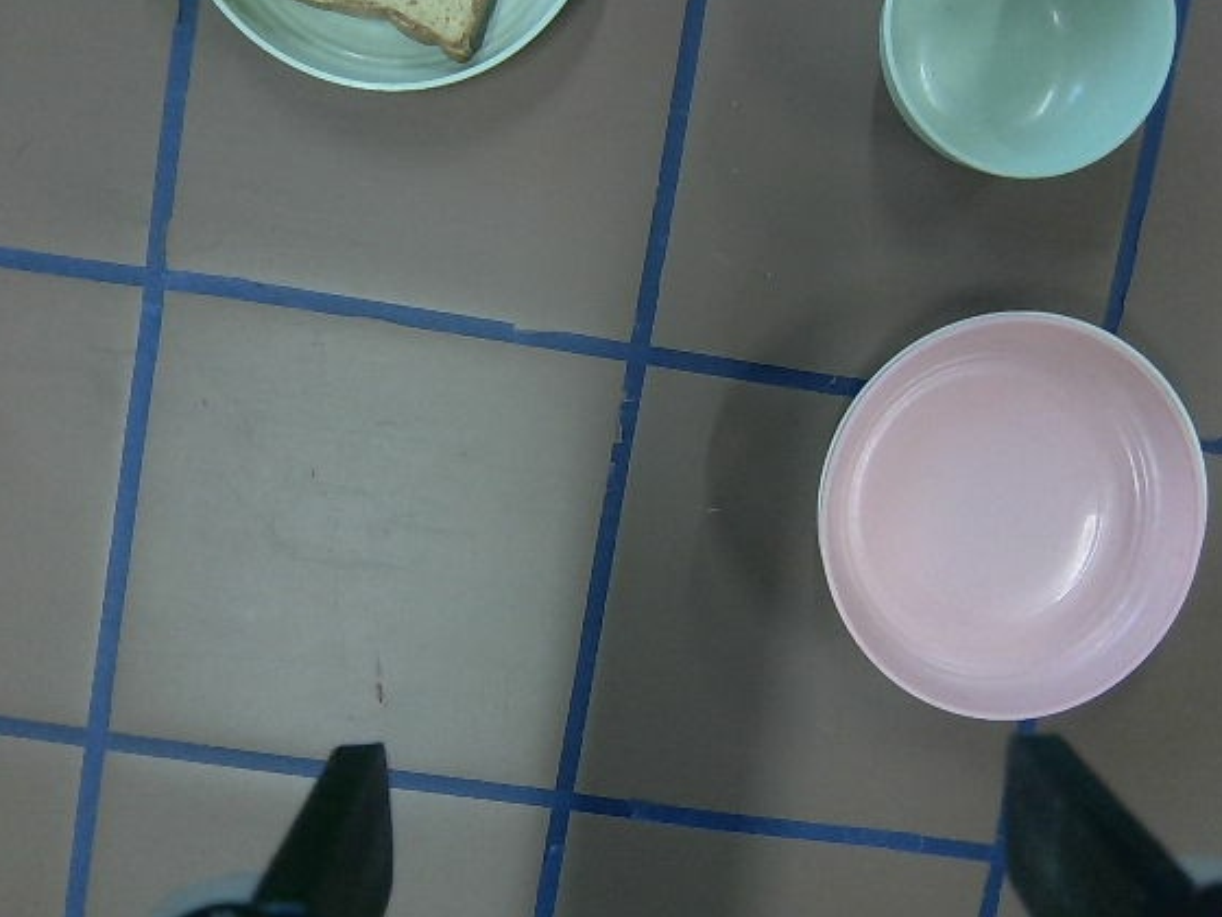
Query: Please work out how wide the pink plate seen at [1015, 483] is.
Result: ~19.8 cm
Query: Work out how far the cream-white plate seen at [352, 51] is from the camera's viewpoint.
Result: ~48.8 cm
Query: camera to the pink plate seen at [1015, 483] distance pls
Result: ~53.0 cm
